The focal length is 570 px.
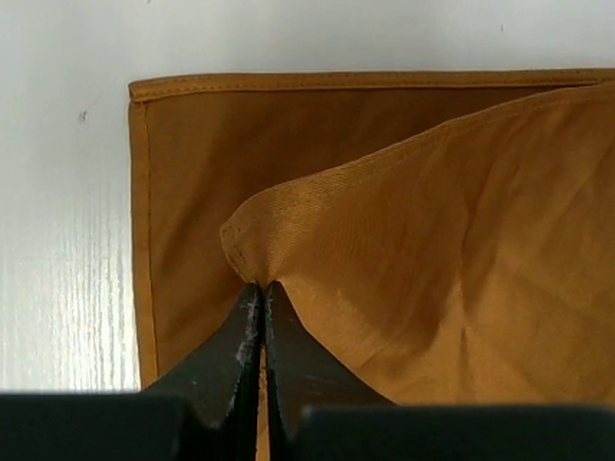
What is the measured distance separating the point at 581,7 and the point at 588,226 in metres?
0.103

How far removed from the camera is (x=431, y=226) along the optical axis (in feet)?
0.866

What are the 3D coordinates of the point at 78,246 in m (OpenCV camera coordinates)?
(-0.102, 0.007, 0.245)

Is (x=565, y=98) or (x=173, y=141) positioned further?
(x=565, y=98)

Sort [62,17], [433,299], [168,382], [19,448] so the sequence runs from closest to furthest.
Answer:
1. [19,448]
2. [168,382]
3. [62,17]
4. [433,299]

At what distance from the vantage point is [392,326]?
0.870 ft

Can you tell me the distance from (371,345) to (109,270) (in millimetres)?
124

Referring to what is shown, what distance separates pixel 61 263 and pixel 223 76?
110 mm

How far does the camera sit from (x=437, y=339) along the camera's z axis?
272mm

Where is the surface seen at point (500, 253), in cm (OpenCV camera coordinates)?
(9.0, 1.1, 27.2)

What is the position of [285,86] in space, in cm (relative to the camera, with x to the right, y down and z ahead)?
(-1.0, -6.4, 25.0)

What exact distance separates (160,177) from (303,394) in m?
0.188

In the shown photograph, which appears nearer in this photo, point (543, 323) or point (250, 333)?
point (250, 333)

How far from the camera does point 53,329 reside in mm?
247

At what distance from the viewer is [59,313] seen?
247 millimetres

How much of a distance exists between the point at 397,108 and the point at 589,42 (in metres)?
0.098

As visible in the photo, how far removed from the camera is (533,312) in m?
0.279

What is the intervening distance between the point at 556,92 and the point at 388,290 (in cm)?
12.2

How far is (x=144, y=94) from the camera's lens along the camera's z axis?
0.241m

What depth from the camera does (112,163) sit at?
243 mm

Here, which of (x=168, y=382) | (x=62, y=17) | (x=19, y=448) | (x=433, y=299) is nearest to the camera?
(x=19, y=448)

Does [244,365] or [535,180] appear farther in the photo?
[535,180]

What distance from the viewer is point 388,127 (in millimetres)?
260
